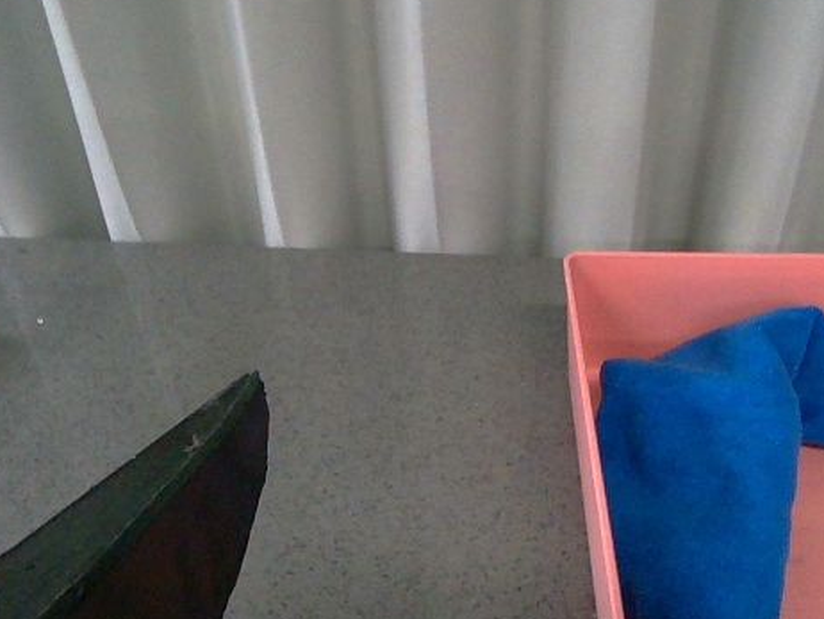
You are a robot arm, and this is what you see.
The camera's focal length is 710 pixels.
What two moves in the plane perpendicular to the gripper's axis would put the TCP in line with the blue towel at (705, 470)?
10.6 centimetres to the right, 23.0 centimetres down
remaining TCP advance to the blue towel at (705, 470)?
19.3 centimetres
